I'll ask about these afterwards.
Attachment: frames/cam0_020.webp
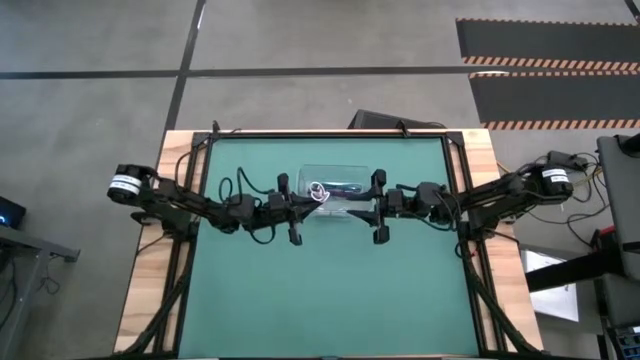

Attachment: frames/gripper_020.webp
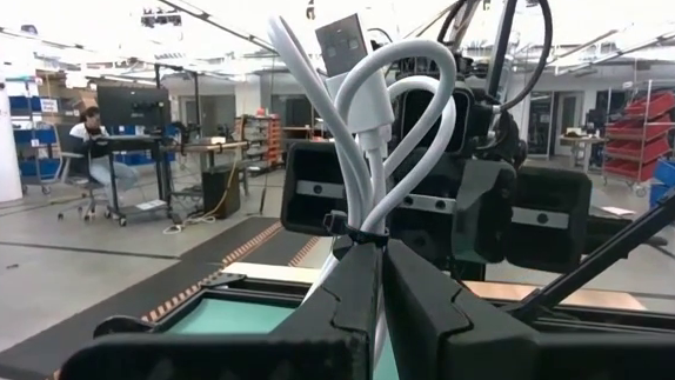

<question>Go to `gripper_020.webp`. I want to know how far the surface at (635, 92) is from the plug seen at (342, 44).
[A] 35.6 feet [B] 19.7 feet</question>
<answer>B</answer>
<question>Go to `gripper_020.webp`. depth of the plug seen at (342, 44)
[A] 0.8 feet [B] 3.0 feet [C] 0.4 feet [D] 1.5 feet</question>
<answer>C</answer>
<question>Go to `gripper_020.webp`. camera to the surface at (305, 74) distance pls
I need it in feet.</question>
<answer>0.3 feet</answer>
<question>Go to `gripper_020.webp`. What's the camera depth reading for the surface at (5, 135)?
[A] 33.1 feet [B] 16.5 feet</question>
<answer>B</answer>
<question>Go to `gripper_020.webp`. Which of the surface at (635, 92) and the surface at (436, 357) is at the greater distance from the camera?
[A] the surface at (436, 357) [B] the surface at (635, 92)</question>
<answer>B</answer>
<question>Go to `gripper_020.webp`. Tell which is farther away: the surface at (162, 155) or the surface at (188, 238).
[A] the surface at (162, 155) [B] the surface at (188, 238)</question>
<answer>A</answer>
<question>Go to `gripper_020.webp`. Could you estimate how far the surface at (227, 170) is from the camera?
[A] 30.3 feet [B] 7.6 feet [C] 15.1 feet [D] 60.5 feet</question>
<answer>C</answer>
